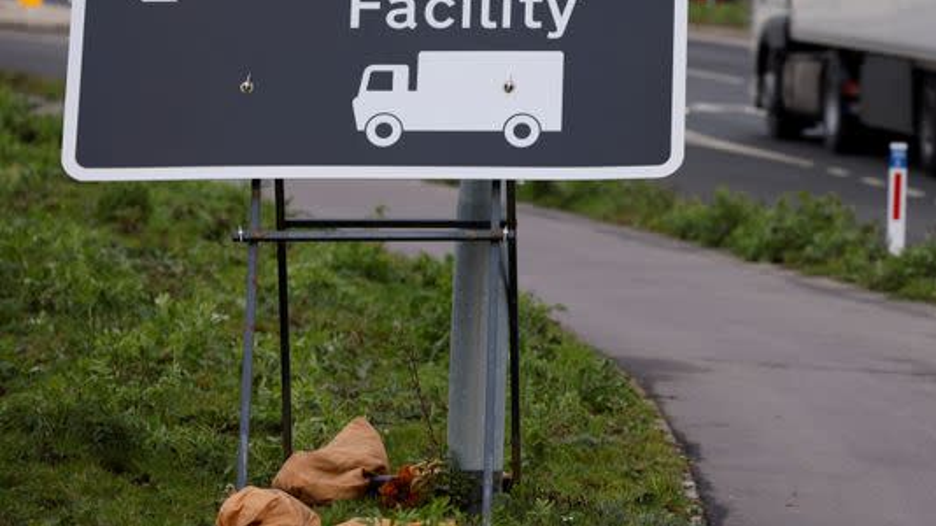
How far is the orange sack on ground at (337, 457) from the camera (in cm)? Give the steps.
Edge pixels: (273, 487), (375, 428)
Physical size ≈ 35.3 cm
Size in pixels = √((375 - 273)² + (487 - 428)²) = 118 px
Focal length ≈ 5460 px
Distance from the camera = focal length · physical size / size in pixels = 5460 · 35.3 / 118 = 1633.4 cm
